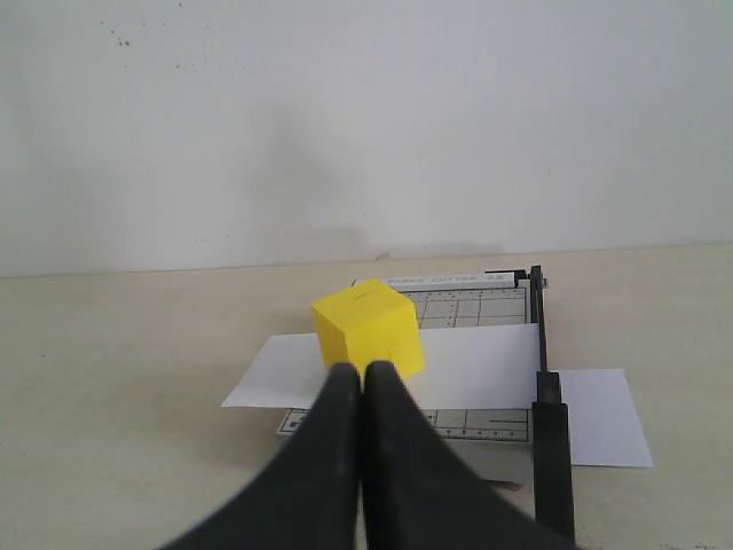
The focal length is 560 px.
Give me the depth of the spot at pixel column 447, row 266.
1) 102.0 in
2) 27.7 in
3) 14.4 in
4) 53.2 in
2
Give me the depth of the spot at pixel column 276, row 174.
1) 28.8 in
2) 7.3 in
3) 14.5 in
1
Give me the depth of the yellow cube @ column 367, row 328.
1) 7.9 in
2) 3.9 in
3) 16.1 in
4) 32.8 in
3
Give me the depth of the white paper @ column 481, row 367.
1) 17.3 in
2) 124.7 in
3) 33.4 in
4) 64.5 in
1
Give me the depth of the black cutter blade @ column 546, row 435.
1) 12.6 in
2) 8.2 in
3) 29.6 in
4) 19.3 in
1
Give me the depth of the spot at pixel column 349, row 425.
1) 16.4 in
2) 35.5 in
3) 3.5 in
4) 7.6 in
3
